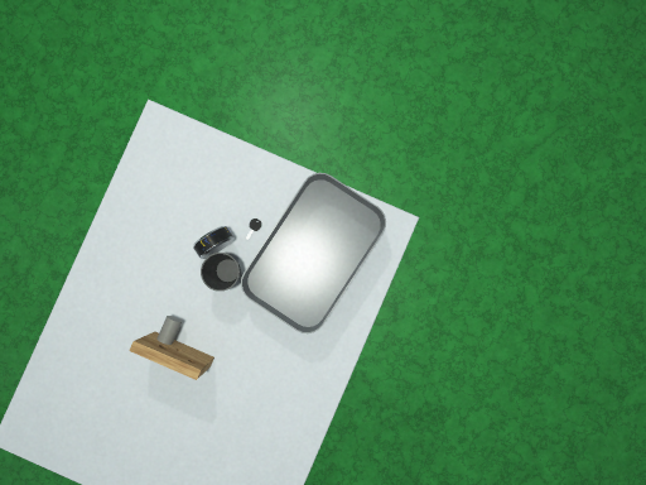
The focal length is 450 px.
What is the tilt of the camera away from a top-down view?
2°
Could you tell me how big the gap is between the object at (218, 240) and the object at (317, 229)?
0.063 m
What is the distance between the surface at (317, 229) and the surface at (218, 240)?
0.219 m
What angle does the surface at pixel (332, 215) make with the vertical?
90°
